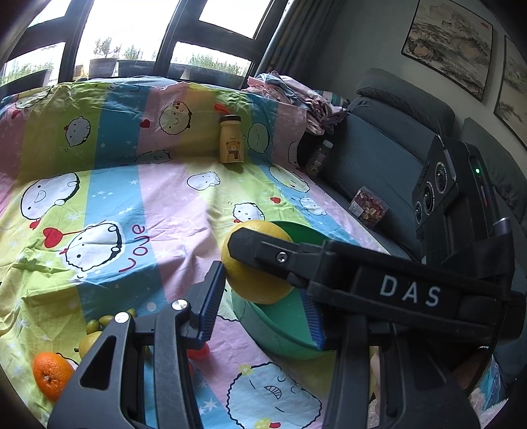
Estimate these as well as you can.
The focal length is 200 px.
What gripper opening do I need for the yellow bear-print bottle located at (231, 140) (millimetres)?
Approximately 63mm.
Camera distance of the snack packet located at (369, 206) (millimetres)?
Approximately 617mm.
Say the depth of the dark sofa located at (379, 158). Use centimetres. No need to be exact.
Approximately 69cm.
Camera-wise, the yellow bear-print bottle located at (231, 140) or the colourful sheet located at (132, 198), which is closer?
The colourful sheet.
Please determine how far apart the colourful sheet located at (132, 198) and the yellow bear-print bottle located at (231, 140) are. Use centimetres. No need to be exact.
Approximately 31cm.
